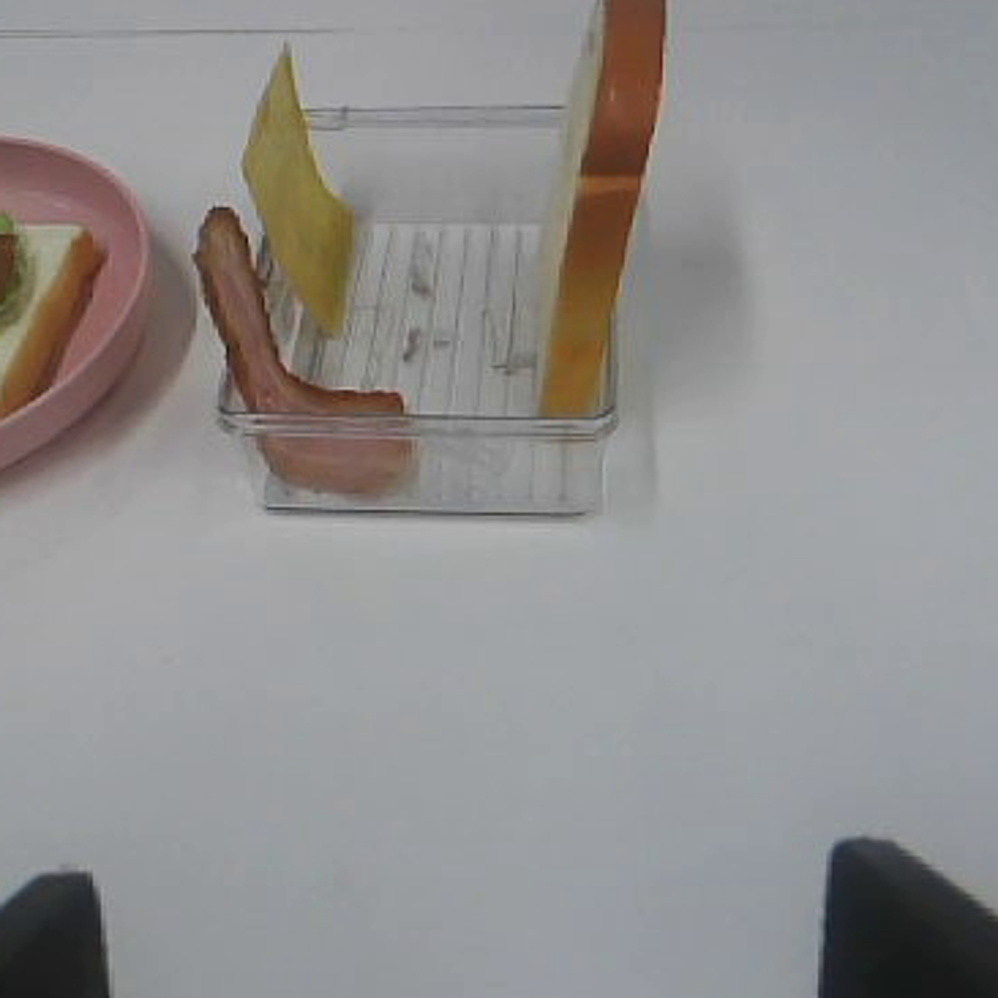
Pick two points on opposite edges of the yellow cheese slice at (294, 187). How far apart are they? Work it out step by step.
Actual size ≈ 9.0 cm
Endpoints: (261, 101), (346, 320)
Size in the image = √((346 - 261)² + (320 - 101)²) = 235 px
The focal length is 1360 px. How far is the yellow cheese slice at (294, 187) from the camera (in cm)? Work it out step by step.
Depth = focal length · actual size / size in the image = 1360 · 9.0 / 235 = 52.1 cm
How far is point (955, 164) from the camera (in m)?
0.59
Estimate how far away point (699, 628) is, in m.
0.44
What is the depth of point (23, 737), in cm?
42.6
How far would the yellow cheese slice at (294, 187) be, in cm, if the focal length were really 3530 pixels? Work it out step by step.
Depth = focal length · actual size / size in the image = 3530 · 9.0 / 235 = 135.2 cm
